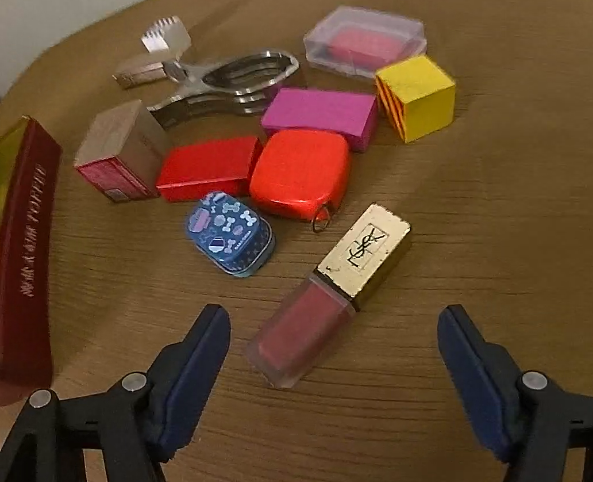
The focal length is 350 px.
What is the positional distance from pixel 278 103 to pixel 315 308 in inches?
4.83

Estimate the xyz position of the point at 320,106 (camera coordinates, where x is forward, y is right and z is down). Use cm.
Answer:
(18.2, 1.3, -7.3)

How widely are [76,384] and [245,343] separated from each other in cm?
11.9

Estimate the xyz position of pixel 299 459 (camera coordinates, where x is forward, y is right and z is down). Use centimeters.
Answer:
(12.6, -0.1, 9.1)

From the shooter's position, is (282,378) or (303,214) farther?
(303,214)

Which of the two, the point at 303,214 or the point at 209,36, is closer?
the point at 303,214

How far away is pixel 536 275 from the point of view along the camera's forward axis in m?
0.126

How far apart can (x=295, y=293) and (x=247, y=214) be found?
0.044 meters

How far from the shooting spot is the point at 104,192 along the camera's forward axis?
209mm

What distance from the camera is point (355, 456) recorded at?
0.394ft

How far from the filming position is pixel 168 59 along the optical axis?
25.4 cm

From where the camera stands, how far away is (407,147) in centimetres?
17.3

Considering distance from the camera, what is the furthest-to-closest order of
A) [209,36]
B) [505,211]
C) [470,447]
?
[209,36] → [505,211] → [470,447]

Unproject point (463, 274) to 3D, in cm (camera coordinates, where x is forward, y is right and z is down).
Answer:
(13.8, 7.1, 1.5)

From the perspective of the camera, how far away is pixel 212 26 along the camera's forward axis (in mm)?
288

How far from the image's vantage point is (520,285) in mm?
127

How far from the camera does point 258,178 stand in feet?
0.563

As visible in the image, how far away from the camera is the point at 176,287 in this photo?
17.7 centimetres

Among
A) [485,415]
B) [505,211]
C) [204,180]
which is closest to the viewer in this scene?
[485,415]

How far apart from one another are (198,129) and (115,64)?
20.5 cm

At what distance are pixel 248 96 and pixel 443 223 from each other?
137mm

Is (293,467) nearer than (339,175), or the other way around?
(293,467)

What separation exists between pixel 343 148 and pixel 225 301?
93 millimetres
